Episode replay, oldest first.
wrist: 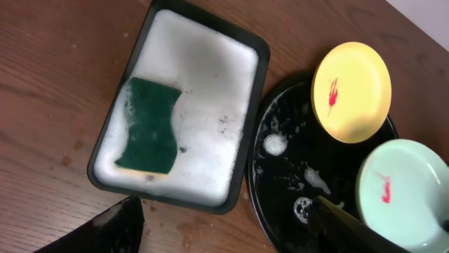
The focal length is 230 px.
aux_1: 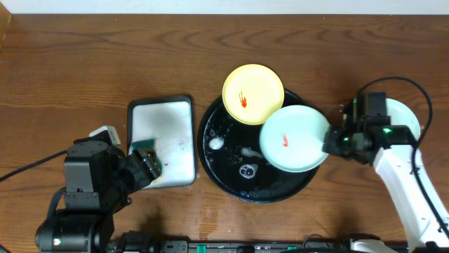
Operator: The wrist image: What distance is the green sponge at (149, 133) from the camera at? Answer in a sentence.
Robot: From where the picture was taken, the green sponge at (149, 133) is about 28.8 cm away.
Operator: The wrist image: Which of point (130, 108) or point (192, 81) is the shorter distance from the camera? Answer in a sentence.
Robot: Between point (130, 108) and point (192, 81), the lens is nearest to point (130, 108).
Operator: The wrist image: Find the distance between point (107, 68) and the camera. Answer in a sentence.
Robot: The depth at point (107, 68) is 30.9 cm.
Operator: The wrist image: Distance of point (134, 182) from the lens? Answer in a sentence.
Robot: Looking through the camera, point (134, 182) is about 28.4 cm away.
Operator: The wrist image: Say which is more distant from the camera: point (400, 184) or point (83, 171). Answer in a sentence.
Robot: Of point (400, 184) and point (83, 171), the one farther from the camera is point (400, 184).
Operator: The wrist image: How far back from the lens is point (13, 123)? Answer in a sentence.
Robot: The distance between the lens and point (13, 123) is 26.5 cm.
